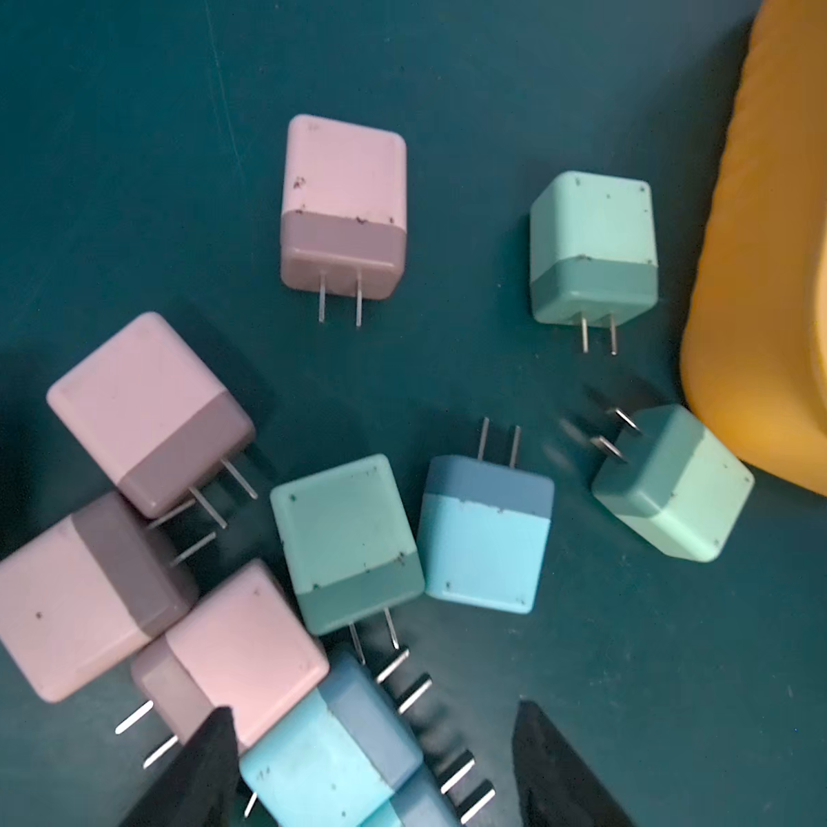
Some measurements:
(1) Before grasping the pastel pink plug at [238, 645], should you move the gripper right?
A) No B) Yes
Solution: A
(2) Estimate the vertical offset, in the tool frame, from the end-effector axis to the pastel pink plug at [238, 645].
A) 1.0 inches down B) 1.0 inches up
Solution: A
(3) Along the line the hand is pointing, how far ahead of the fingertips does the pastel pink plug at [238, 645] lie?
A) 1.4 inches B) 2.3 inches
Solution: A
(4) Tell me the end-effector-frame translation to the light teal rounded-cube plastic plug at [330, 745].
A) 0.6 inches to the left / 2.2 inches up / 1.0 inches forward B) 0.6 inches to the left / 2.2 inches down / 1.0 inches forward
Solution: B
